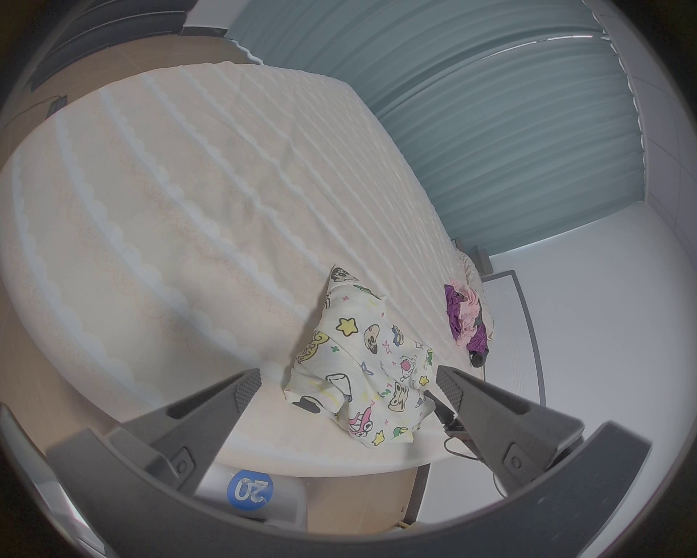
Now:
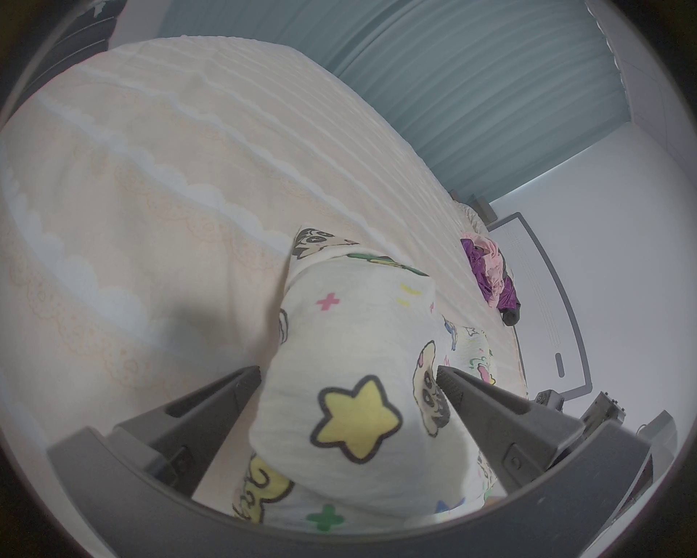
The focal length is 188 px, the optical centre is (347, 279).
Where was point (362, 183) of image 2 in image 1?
[371, 239]
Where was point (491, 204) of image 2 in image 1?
[490, 258]
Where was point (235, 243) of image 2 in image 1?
[309, 268]
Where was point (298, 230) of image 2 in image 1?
[333, 266]
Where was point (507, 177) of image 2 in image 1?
[510, 236]
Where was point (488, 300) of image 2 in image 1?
[456, 338]
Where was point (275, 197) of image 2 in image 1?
[325, 247]
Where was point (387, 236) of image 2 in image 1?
[377, 275]
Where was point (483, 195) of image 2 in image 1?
[485, 248]
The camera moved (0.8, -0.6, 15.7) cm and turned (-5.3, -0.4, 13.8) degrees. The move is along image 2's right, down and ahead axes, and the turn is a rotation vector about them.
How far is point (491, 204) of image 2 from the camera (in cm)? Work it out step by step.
Same point in image 1: (490, 258)
Lens distortion: too large to triangulate
Estimated depth ≈ 150.2 cm
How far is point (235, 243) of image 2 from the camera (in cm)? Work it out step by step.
Same point in image 1: (309, 268)
Lens distortion: too large to triangulate
Estimated depth ≈ 9.5 cm
